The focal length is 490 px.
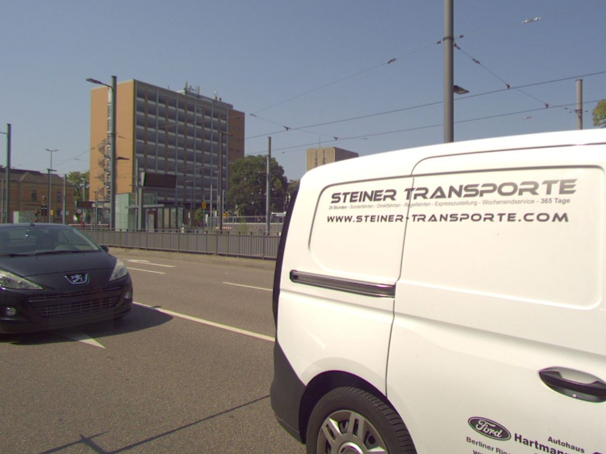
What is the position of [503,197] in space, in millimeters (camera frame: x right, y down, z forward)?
(751, -108, 1762)

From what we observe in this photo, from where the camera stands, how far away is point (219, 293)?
10250 mm

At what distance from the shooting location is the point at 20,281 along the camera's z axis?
6.20 metres

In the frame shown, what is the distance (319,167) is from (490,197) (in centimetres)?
104

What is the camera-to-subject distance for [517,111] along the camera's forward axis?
1.80m

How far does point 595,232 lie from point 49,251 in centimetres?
831

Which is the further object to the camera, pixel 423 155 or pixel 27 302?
pixel 27 302

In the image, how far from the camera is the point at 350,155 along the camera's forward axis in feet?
8.24

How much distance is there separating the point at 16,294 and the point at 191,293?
438cm

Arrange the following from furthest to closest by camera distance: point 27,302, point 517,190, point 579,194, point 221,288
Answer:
point 221,288 > point 27,302 > point 517,190 > point 579,194

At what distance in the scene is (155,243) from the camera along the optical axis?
2235 cm

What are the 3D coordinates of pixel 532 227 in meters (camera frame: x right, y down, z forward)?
(0.80, 0.00, 1.63)

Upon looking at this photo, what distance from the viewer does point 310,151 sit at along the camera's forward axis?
260cm

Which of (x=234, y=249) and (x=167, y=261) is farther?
(x=167, y=261)

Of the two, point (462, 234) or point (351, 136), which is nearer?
point (462, 234)

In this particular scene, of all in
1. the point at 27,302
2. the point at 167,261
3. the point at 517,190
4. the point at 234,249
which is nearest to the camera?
the point at 517,190

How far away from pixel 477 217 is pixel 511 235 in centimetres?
17

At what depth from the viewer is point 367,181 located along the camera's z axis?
7.88ft

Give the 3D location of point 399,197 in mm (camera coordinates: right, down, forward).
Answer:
(444, -134, 2205)

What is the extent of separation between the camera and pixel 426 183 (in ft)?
6.86

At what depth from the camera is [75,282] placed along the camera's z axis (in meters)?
6.30

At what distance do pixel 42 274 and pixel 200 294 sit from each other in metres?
4.13

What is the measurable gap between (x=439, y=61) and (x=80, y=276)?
5673 millimetres
